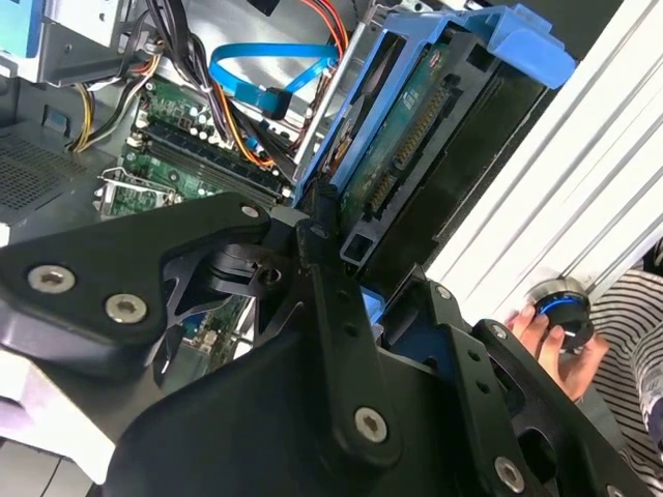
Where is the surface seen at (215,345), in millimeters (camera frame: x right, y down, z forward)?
(-130, 113, 470)

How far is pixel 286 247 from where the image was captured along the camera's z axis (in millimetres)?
118

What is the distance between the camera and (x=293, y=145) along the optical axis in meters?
0.33

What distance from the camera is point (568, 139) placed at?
38.9 cm

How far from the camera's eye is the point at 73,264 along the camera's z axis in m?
0.07

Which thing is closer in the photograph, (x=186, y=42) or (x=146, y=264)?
(x=146, y=264)

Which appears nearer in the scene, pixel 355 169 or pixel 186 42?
pixel 355 169

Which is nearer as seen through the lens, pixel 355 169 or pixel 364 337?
pixel 364 337

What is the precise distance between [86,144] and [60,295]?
38.3cm

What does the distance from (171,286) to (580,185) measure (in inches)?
17.14

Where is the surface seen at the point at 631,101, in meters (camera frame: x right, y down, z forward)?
(0.275, -0.132, 0.370)

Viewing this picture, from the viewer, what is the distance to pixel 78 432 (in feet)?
0.20

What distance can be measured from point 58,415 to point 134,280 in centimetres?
2.3

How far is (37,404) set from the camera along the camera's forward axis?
0.06m

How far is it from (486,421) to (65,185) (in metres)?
0.37

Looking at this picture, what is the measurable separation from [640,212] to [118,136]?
0.53 metres

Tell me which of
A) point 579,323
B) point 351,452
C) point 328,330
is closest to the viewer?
point 351,452

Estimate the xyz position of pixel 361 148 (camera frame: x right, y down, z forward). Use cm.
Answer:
(1.1, -3.4, 14.2)

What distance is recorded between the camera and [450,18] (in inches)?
4.42

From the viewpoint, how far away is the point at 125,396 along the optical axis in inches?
2.52

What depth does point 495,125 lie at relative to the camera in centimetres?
10.5

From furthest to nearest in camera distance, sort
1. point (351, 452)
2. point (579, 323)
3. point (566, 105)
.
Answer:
1. point (579, 323)
2. point (566, 105)
3. point (351, 452)

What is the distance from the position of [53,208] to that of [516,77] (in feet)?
1.14
